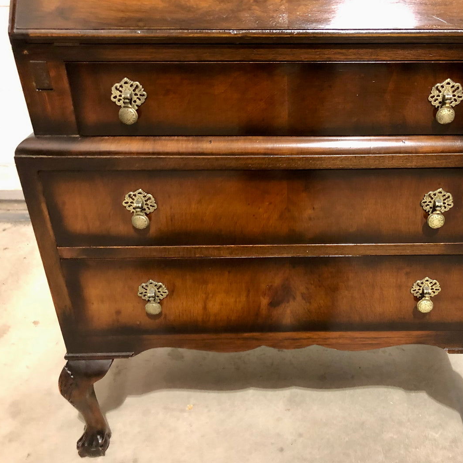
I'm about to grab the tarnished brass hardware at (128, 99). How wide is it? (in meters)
0.050 meters

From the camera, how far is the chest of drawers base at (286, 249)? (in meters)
1.085 meters

